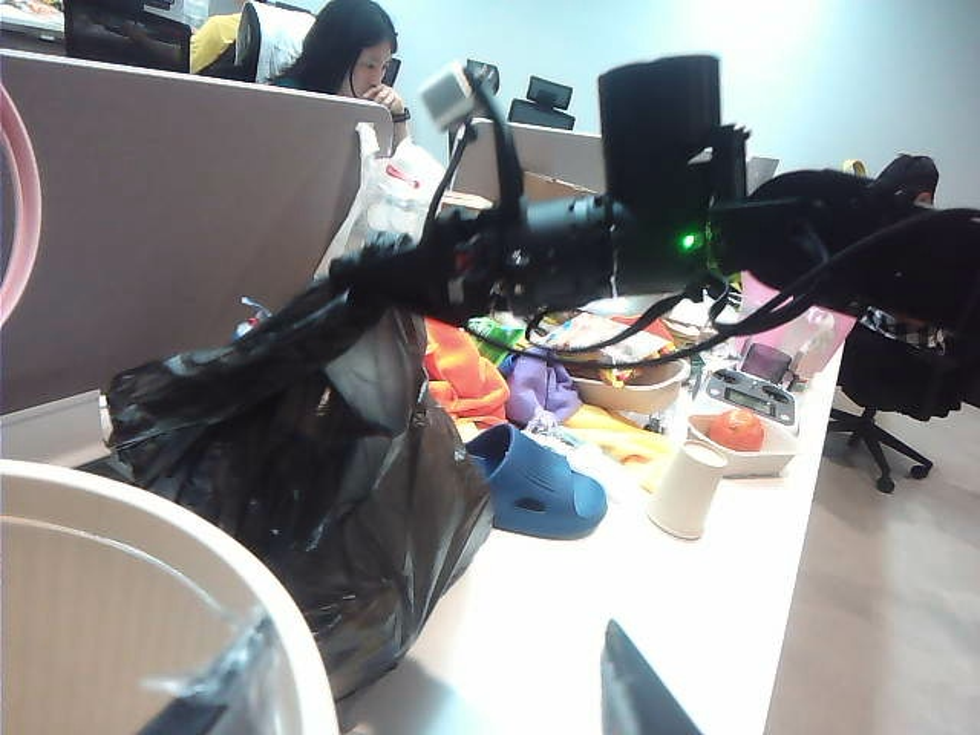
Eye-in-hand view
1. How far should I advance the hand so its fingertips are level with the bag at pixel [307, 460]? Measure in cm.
27.7 cm.
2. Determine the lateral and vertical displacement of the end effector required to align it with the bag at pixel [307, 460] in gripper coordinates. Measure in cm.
Left: 11.2 cm; down: 17.3 cm.
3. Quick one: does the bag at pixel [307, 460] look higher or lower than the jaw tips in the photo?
Higher.
